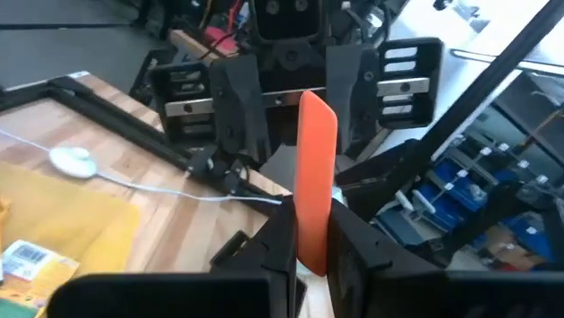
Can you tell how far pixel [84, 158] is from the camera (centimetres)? 47.5 cm
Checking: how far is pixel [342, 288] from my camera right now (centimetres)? 7.9 cm
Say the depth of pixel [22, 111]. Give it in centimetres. 51.2 cm
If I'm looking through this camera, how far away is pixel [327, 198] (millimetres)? 93 mm
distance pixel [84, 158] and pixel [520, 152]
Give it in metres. 5.877 m
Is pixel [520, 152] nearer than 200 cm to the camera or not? no
